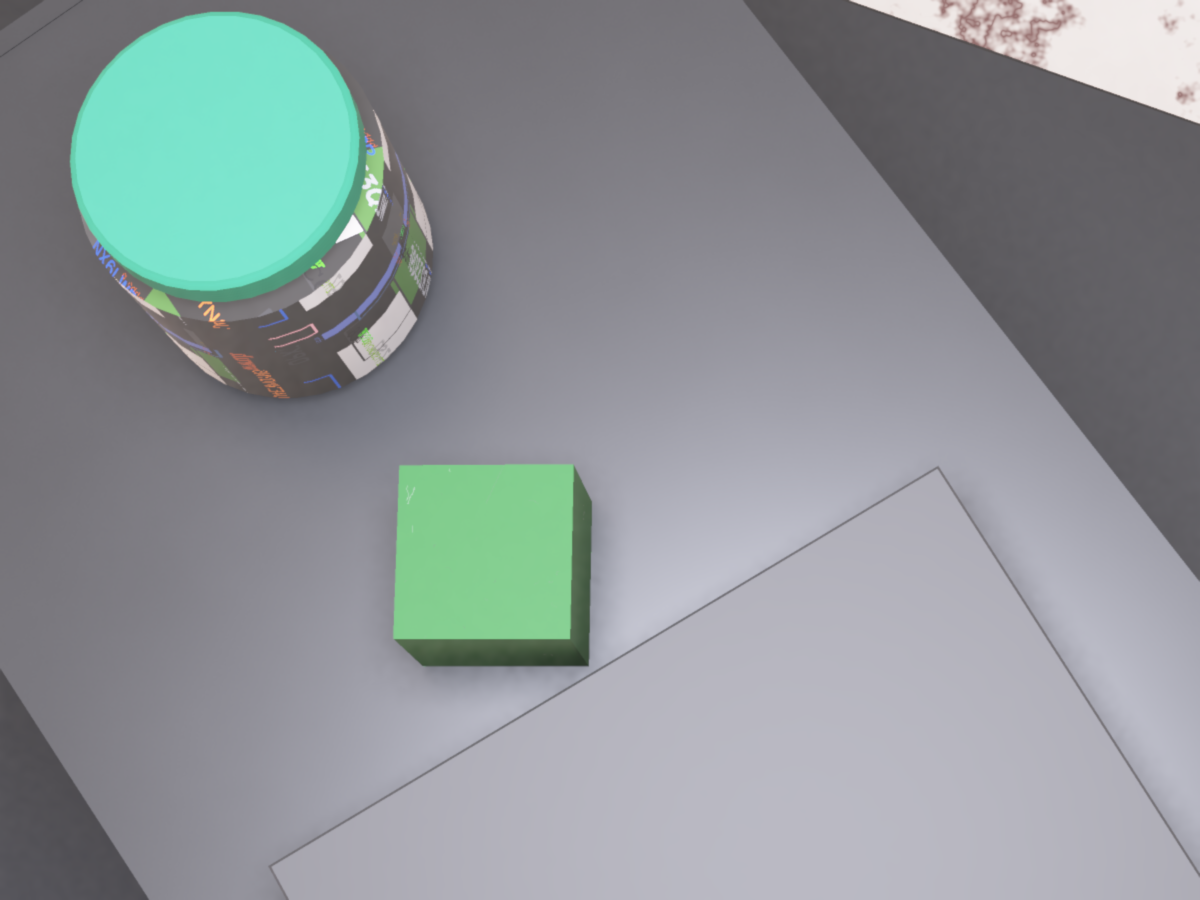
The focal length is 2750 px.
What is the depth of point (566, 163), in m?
0.852
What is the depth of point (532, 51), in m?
0.861
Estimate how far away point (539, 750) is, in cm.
76.8
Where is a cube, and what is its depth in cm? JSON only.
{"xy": [493, 565], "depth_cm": 77.3}
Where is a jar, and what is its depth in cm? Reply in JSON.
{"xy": [252, 204], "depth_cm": 74.1}
